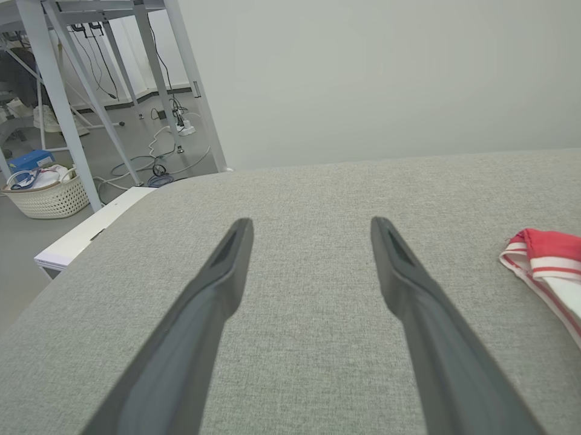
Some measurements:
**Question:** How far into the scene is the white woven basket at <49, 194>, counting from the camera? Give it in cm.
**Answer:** Roughly 115.9 cm.

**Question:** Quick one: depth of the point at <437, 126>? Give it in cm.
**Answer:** Roughly 60.5 cm.

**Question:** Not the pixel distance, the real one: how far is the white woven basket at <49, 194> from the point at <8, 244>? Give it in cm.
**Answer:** Roughly 26.3 cm.

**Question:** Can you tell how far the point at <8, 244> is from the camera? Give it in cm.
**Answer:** Roughly 116.1 cm.

